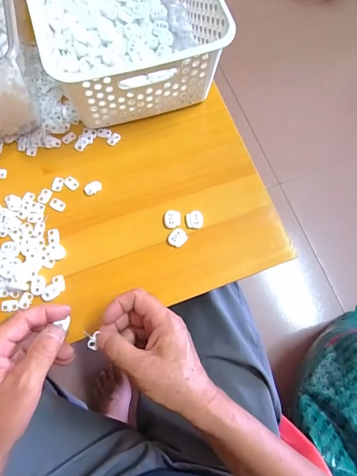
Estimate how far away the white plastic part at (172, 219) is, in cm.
41.5
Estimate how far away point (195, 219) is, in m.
0.41
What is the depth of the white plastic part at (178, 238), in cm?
40.9
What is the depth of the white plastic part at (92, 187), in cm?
42.4
